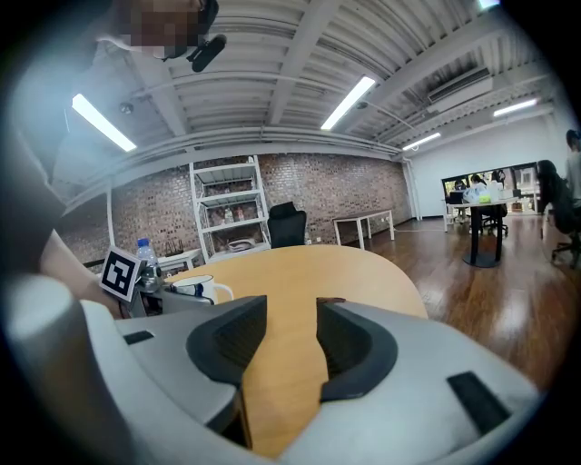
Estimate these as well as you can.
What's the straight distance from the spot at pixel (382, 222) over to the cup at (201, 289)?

4.64 m

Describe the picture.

A gripper's open jaws reach over a light wooden table with a white mug at its left side, in a large room with shelves, desks and a few people.

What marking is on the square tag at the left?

A black and white blocky pattern

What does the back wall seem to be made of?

The back wall seems to be made of brick.

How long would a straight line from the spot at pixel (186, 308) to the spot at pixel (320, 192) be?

3.14 m

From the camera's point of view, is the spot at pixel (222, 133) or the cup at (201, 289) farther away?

the spot at pixel (222, 133)

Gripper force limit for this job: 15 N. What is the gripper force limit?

The gripper force limit is 15 N.

